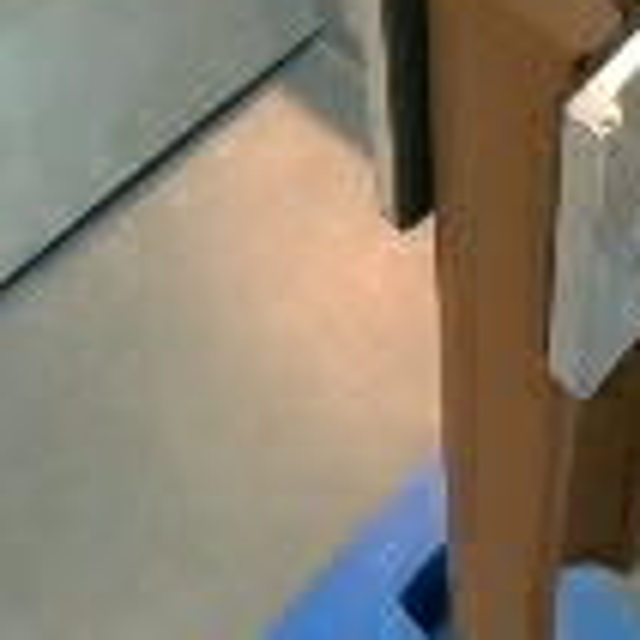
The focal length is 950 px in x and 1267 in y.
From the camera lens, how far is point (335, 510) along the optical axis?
1.442 ft

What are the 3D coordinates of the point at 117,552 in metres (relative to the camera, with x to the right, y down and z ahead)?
(-0.091, 0.080, 0.442)

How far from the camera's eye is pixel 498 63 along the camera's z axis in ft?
0.403

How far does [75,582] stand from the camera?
0.437 m

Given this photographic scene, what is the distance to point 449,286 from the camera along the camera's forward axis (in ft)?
0.508

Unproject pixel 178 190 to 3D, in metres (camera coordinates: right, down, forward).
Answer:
(-0.077, -0.053, 0.554)

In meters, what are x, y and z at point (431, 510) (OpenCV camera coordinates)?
(0.045, 0.058, 0.376)

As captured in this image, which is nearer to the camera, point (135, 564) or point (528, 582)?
point (528, 582)

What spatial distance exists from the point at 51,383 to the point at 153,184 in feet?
0.364

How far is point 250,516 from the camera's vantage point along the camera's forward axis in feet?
1.454

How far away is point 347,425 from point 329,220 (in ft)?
0.346

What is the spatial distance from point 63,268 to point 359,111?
18.0 centimetres

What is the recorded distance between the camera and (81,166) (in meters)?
0.547

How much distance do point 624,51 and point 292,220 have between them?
42.9 cm

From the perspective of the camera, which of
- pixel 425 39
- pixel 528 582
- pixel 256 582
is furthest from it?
pixel 256 582

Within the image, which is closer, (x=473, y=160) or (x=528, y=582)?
(x=473, y=160)

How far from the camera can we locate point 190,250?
1.739 ft

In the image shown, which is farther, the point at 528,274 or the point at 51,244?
the point at 51,244

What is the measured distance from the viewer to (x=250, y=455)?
46.0 centimetres

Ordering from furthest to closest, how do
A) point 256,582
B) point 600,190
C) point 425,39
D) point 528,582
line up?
point 256,582
point 528,582
point 425,39
point 600,190

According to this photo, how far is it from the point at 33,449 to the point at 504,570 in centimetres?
33.5

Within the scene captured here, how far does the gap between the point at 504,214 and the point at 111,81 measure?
451 millimetres

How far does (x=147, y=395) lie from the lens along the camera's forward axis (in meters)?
0.485
